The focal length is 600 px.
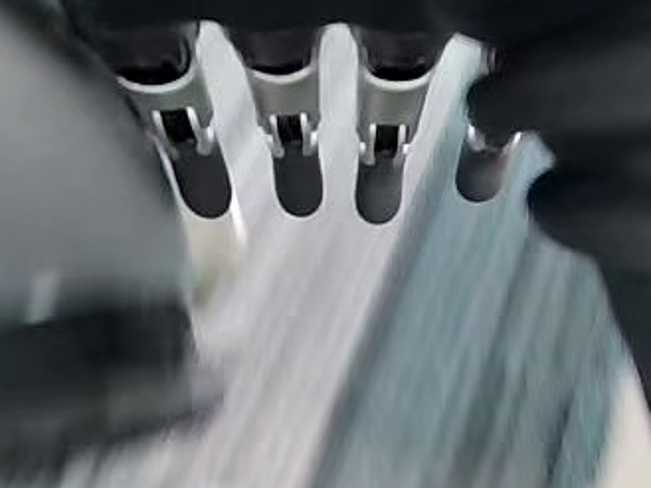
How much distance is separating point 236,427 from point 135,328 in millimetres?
306

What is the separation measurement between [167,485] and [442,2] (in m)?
0.441

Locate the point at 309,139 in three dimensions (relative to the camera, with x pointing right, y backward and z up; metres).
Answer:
(-0.004, -0.153, 0.026)

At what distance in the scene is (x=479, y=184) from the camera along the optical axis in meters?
0.163

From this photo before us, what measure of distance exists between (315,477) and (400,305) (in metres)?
0.171

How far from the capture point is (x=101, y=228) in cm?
14.5

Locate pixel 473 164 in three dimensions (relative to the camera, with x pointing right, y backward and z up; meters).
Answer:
(0.038, -0.156, 0.020)

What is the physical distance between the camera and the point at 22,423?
16.6 cm

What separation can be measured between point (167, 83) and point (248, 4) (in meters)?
0.039

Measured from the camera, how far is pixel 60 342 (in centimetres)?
17.0

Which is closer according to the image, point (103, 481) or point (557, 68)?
point (557, 68)

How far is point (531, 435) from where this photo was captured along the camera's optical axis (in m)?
0.542

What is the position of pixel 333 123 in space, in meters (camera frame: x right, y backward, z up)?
(0.008, -0.585, 0.114)

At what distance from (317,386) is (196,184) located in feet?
1.222

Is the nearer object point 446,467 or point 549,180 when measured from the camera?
point 549,180

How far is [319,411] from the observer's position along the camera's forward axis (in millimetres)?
489

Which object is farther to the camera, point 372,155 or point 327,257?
point 327,257

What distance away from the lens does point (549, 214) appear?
68mm

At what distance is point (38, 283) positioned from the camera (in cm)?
14.8

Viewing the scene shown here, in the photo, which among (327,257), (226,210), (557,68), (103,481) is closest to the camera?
(557,68)

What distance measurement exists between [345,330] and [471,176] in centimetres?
37.2

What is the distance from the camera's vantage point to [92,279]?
6.18 inches

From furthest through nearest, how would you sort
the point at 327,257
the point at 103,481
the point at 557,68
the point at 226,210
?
the point at 327,257 > the point at 103,481 > the point at 226,210 > the point at 557,68
